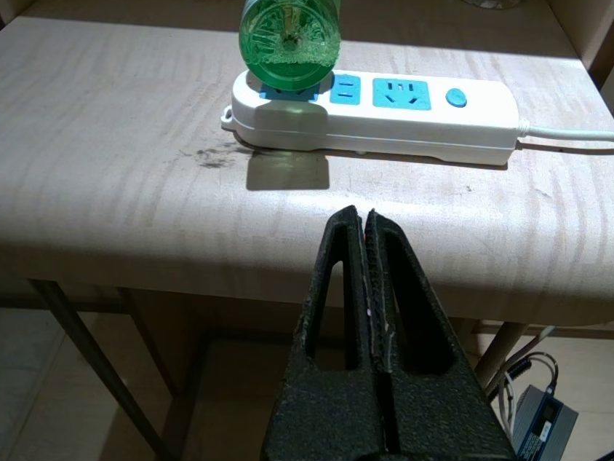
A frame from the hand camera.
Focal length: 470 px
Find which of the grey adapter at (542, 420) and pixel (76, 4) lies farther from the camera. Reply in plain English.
The grey adapter at (542, 420).
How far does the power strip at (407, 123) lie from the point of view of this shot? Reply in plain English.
27.0 cm, roughly.
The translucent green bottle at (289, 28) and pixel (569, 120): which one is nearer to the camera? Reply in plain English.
The translucent green bottle at (289, 28) is closer to the camera.
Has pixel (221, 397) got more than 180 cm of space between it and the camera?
no
